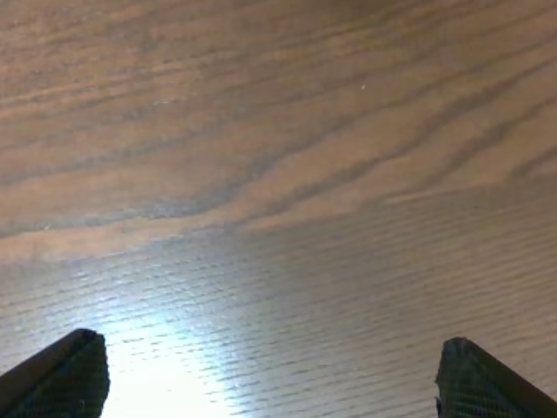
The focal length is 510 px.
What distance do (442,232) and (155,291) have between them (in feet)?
0.50

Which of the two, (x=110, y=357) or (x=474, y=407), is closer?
(x=474, y=407)

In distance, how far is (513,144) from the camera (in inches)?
10.35

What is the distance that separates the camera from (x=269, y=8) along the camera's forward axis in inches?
9.69

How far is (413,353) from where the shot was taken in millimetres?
276

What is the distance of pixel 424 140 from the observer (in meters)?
0.26

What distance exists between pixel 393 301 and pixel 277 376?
0.240 feet

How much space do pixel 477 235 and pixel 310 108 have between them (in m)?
0.11

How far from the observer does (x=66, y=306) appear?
26.1 centimetres

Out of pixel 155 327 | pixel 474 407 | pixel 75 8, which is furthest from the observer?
pixel 155 327

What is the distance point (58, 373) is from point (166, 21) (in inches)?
8.12

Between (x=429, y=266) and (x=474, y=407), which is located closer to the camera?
(x=474, y=407)

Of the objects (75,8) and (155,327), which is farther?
(155,327)

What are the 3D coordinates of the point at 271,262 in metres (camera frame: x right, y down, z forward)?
(-0.004, 0.027, 0.264)

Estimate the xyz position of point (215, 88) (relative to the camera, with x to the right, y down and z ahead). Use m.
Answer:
(-0.032, -0.060, 0.250)

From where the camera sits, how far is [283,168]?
25.8cm

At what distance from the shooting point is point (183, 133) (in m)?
0.25

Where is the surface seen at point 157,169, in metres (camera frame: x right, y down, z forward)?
(-0.061, -0.020, 0.254)

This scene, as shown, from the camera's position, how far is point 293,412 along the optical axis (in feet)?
0.91

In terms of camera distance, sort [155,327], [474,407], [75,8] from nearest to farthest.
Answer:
[474,407] < [75,8] < [155,327]

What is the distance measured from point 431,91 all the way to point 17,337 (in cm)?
24.7

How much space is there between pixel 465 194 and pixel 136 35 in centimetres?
18.5

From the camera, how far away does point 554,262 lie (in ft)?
0.90
